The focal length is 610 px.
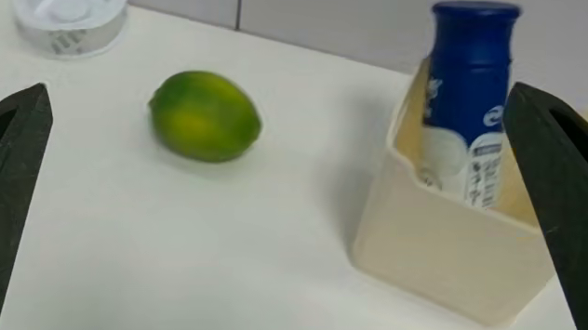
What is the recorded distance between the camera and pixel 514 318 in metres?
0.42

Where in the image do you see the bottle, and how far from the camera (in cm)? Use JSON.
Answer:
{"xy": [467, 89], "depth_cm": 36.3}

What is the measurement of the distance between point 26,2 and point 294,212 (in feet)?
1.03

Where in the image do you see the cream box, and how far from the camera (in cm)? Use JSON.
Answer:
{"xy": [443, 256], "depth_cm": 37.7}

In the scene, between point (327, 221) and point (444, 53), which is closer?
point (444, 53)

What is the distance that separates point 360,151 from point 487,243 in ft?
0.56

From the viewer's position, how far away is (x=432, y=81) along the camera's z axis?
14.89 inches

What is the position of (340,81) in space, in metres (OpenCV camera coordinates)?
(0.041, -0.078, 0.563)

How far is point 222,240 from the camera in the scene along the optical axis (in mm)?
429

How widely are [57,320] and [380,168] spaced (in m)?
0.22

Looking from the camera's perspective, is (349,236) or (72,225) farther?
(349,236)

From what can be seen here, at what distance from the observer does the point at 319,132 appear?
0.51 m

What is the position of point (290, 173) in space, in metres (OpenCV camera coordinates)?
(-0.004, 0.006, 0.480)

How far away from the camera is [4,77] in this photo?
0.50 m

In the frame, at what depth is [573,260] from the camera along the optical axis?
101 mm

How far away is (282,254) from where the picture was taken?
43.0 centimetres

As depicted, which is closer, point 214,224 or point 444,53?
point 444,53

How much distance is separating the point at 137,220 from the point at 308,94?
200 mm

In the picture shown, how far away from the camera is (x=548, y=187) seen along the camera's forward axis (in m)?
0.11
